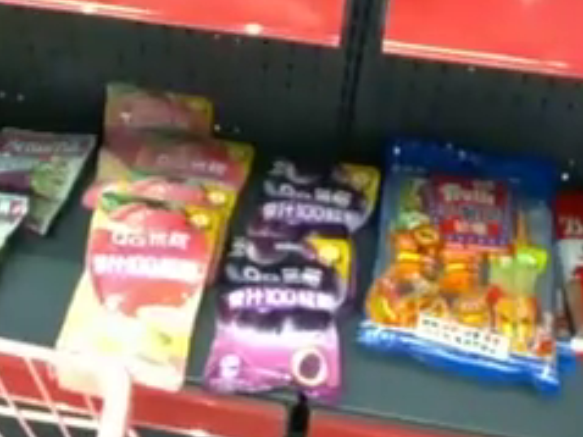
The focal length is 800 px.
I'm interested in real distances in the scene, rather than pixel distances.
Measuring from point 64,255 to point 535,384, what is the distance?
16.50 inches

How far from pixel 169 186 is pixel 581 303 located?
1.237 feet

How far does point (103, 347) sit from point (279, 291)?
6.14 inches

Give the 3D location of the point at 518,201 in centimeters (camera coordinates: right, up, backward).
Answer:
(21.1, 1.7, -75.3)

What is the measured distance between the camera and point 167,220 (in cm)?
70.3

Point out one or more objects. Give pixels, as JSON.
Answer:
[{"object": "wire cart", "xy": [25, 421]}]

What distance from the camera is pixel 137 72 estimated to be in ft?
2.541

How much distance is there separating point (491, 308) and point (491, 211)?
4.10 inches

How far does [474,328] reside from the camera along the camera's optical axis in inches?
26.17

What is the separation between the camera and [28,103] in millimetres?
823

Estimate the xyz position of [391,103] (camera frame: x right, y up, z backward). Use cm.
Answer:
(9.6, 11.1, -76.8)

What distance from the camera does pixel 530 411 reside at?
0.653 m

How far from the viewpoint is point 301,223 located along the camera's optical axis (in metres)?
0.741

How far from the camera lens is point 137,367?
25.54 inches

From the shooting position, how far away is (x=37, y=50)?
2.517 ft
